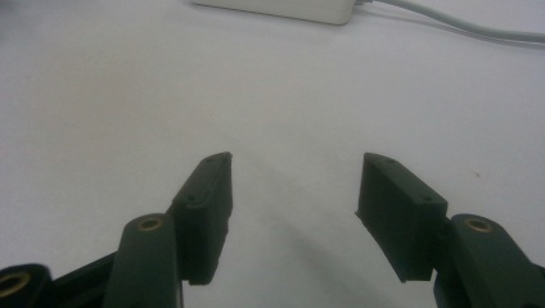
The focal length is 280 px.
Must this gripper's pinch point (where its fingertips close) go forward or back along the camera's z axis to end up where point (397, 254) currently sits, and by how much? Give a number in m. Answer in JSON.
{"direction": "back", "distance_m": 0.036}

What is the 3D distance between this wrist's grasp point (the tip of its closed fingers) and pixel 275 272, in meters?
0.055

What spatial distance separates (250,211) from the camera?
6.02 inches

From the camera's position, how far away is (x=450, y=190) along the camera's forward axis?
0.159 metres

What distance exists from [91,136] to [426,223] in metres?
0.199

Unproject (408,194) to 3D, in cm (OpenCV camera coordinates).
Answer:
(3.5, 1.1, 7.2)

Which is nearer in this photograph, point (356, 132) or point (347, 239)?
point (347, 239)

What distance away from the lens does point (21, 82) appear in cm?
21.9

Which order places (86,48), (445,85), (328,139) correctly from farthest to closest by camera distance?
(86,48) > (445,85) > (328,139)

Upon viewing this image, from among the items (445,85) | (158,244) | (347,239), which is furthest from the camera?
(445,85)

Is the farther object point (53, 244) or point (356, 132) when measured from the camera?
point (356, 132)

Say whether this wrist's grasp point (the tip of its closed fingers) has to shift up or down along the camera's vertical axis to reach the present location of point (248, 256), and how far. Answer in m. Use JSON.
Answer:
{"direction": "down", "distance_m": 0.044}

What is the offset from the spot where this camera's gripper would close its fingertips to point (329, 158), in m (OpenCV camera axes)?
(0.027, -0.004, 0.061)

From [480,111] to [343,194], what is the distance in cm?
12.5

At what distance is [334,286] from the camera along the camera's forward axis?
0.130m

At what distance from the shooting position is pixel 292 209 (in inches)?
6.03

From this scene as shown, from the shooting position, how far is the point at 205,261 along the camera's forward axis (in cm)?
7.2

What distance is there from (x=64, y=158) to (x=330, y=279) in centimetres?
17.4

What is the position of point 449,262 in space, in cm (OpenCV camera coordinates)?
(4.1, 2.5, 6.4)

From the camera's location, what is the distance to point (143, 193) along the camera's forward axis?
0.527ft

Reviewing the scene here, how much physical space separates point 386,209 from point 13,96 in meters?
0.268

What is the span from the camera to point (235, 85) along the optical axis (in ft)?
0.703

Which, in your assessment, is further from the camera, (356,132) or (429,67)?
(429,67)

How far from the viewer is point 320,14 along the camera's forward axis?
0.257 metres

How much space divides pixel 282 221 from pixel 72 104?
177 mm

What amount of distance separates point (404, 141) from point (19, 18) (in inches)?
14.57

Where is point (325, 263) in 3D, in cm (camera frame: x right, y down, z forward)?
(2.6, 5.4, 13.6)
